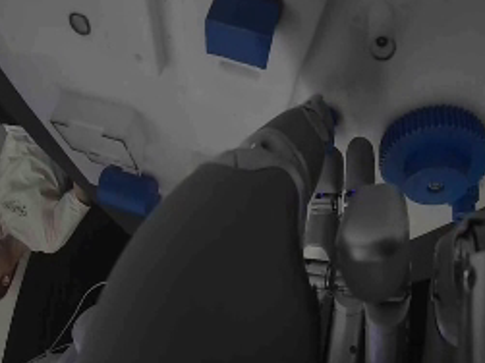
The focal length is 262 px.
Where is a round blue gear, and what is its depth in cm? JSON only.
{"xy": [435, 153], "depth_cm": 11.0}
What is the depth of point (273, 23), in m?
0.074
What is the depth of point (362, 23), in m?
0.086
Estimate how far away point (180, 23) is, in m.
0.100
